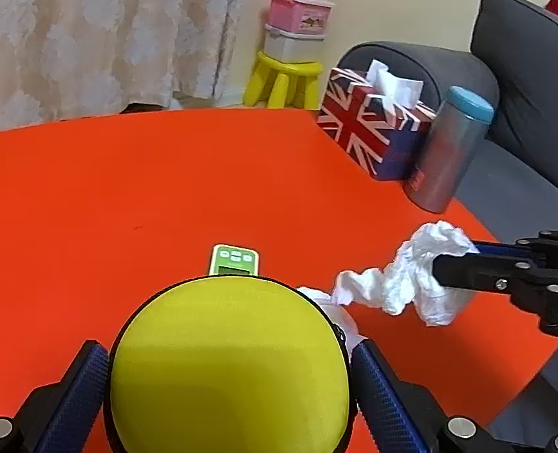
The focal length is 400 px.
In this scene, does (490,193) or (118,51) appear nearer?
(490,193)

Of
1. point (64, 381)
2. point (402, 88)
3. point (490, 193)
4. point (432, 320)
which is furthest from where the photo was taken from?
point (490, 193)

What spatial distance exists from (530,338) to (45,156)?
586 millimetres

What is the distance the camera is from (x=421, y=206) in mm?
496

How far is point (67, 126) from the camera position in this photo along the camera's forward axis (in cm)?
45.6

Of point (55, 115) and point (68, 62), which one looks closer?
point (68, 62)

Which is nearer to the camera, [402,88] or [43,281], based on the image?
[43,281]

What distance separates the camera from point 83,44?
98.7 cm

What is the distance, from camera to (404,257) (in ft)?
0.652

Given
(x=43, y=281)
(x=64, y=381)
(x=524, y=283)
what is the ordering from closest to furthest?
1. (x=64, y=381)
2. (x=524, y=283)
3. (x=43, y=281)

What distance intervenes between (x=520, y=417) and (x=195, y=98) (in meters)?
1.516

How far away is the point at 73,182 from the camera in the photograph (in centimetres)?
37.3

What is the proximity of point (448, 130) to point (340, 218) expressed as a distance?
17.4 cm

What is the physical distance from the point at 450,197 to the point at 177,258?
0.359 metres

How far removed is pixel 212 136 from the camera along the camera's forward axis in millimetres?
507

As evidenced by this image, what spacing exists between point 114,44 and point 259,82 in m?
0.733

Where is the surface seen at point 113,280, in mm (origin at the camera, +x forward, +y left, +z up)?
(294, 131, -42)

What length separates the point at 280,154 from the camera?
1.678ft

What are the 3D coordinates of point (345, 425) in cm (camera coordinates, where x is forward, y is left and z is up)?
(10.3, -2.1, -5.6)

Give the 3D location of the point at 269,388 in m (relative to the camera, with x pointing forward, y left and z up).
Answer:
(0.103, 0.002, -0.045)

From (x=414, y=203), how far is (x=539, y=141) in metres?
0.694

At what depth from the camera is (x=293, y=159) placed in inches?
20.02

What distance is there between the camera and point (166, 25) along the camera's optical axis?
1.139 m
